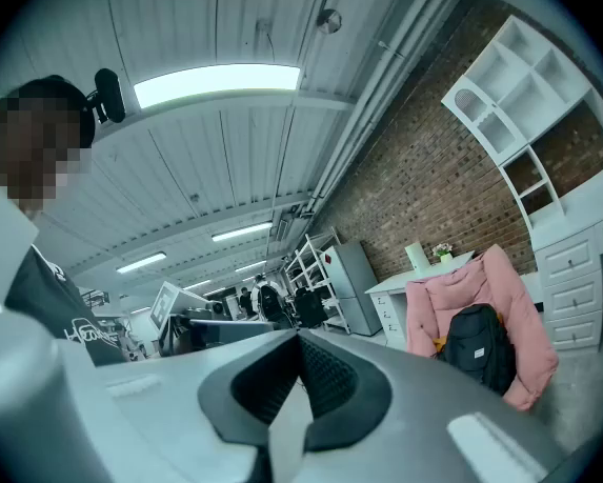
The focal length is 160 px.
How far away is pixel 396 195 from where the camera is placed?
1.79m

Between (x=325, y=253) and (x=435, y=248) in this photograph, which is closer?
(x=435, y=248)

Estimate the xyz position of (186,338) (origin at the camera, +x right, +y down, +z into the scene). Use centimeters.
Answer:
(-14.1, 11.8, 14.8)

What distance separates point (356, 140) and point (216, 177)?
75.60 inches

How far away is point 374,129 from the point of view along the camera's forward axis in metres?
1.74

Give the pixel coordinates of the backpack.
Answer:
(476,346)

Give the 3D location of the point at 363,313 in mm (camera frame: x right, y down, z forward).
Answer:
(902, 1024, 2077)

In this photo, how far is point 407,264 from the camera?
186.8 cm

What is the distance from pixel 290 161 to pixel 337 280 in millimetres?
2005

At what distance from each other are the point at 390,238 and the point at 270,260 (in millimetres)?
3548

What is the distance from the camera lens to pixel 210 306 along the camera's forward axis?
209 millimetres

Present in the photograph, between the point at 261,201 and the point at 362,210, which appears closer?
the point at 362,210

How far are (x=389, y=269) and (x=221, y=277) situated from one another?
455.9 cm

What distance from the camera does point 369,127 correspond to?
1.67 metres

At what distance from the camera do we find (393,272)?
211.8 cm

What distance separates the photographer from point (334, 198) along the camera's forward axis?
2.97m

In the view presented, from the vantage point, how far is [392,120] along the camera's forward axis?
4.827ft

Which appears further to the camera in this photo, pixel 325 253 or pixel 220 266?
pixel 220 266
